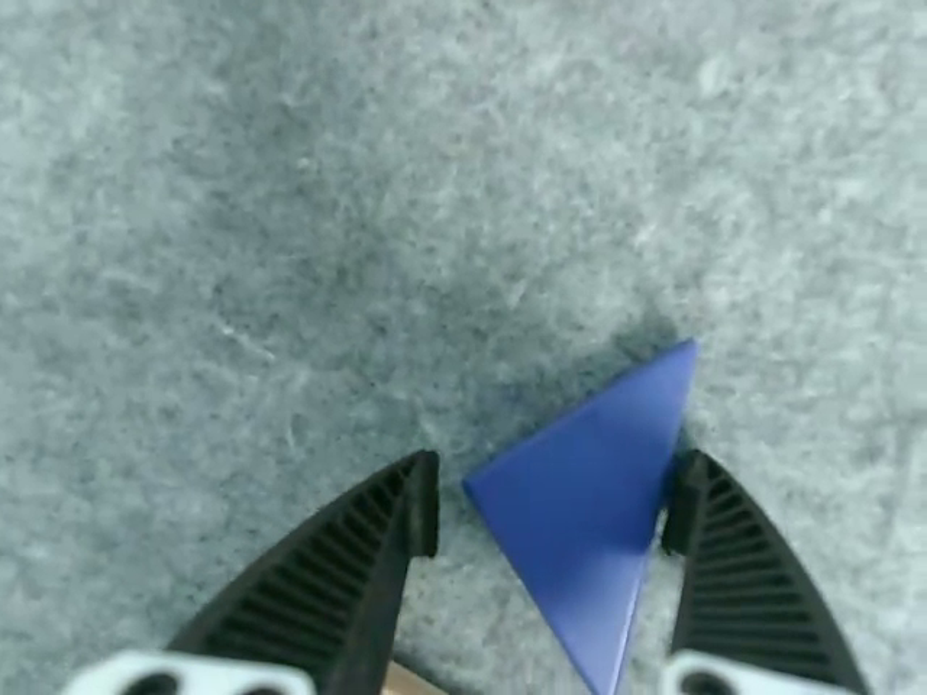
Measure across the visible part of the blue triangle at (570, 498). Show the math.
True span ≈ 3.2 cm
Edge pixels: (472, 474), (654, 520)
Span in pixels = √((654 − 472)² + (520 − 474)²) = 188 px
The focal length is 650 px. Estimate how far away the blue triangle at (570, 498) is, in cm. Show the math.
Distance from the camera = focal length × true span ÷ span in pixels = 650 × 3.2 ÷ 188 = 11.1 cm
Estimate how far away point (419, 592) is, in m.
0.12
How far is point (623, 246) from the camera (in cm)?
11.9
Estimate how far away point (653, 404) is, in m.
0.11
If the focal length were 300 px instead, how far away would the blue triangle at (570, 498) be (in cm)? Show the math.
Distance from the camera = focal length × true span ÷ span in pixels = 300 × 3.2 ÷ 188 = 5.1 cm
